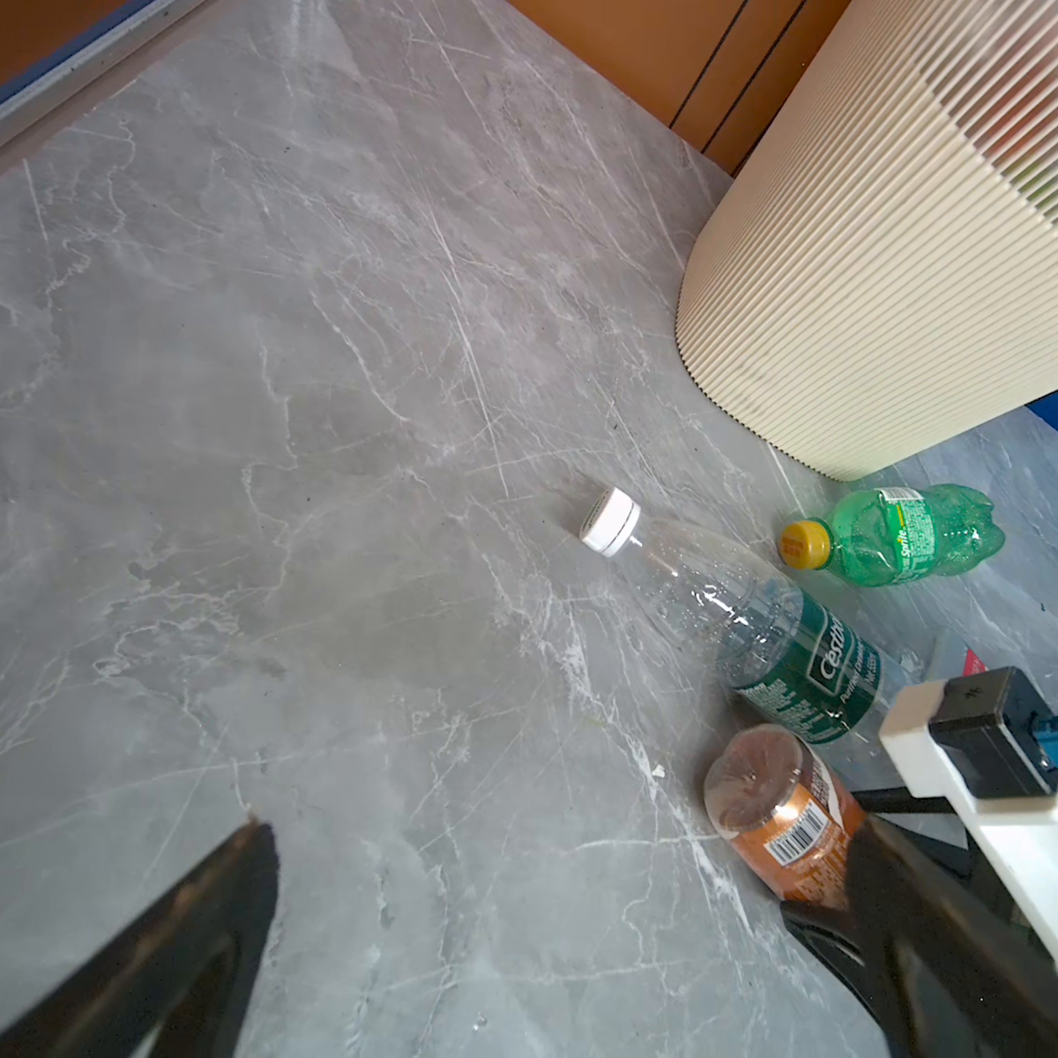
green bottle (x, y) - (x=904, y=540)
